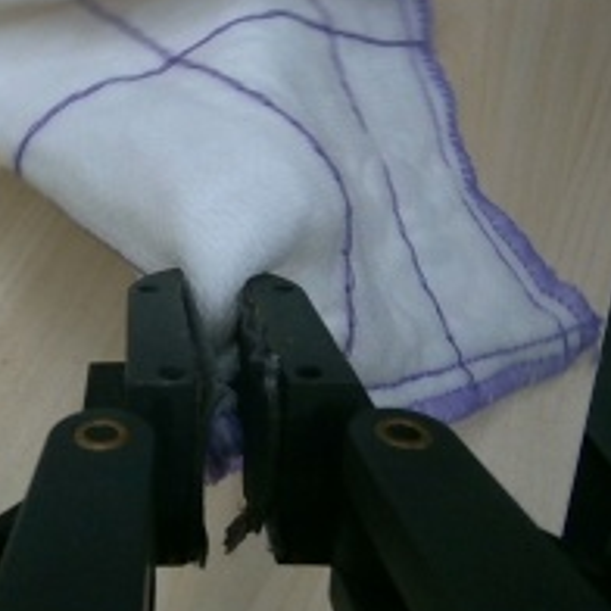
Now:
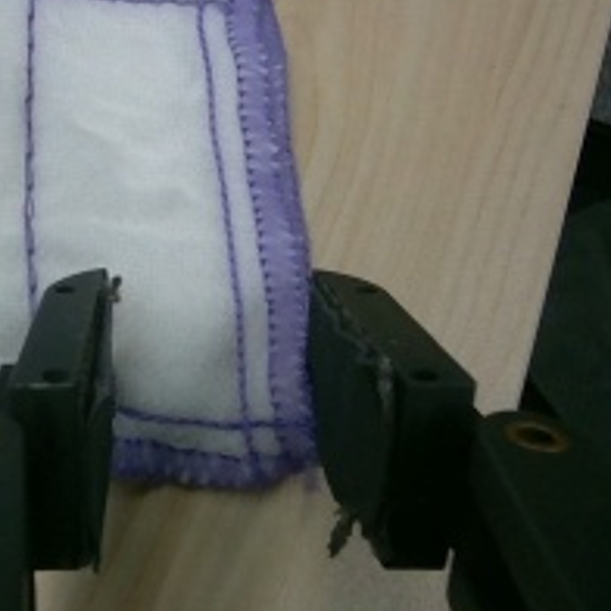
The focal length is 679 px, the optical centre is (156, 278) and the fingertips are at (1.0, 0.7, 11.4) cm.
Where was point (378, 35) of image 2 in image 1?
[482, 133]
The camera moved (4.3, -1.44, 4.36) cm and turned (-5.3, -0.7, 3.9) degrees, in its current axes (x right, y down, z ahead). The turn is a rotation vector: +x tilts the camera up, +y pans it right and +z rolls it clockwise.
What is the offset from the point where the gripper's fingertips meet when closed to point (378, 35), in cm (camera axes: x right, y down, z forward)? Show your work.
In image 1: (482, 133)
Lens distortion: small
Corrected for the turn = (482, 133) rotated by (5.3, 0.7, -3.9) degrees = (488, 42)
Shift in x = 488 − 378 = 110 px
Pixels from centre = 488 − 156 = 332 px
Depth = (focal length × move right − pixels from centre × move ahead) ÷ shift = (679 × 4.3 − 332 × 4.36) ÷ 110 = (2919.7 − 1447.52) ÷ 110 = 1472.18 ÷ 110 = 13.4 cm
Right of the camera = (x − centre x) × depth ÷ focal length = (378 − 156) × 13.4 ÷ 679 = 4.4 cm
Down from the camera = (y − centre y) × depth ÷ focal length = (35 − 278) × 13.4 ÷ 679 = -4.8 cm
Offset = (right, down, depth) − fingertips = (4.4, -4.8, 13.4) − (1.0, 0.7, 11.4) = (3.4, -5.5, 2.0) cm
Between the fingers? no
